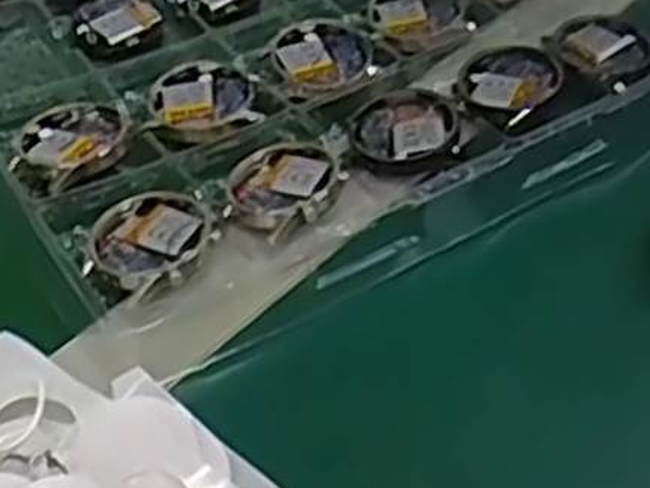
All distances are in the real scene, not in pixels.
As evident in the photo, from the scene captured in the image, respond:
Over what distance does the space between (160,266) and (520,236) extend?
0.141 m

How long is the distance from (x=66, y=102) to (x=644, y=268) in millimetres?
249

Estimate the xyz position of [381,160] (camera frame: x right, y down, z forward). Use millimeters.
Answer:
(23, -34, 447)

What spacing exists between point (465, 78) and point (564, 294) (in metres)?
0.113

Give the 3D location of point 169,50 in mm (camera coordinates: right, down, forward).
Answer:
(-73, -90, 510)

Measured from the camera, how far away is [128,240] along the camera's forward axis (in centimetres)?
41.1

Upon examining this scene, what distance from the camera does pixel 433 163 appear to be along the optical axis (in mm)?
447

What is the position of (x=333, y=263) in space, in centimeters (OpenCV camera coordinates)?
(0.3, 0.7, 41.8)

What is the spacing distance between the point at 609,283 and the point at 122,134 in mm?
204

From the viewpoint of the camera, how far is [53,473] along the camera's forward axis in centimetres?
34.2

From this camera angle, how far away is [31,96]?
48.3cm

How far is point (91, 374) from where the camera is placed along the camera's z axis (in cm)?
38.9

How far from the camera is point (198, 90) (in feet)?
1.564

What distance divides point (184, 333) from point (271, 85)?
0.131m

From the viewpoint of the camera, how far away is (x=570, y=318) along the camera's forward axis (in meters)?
0.423

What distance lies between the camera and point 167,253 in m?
0.403

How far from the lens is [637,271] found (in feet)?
1.410
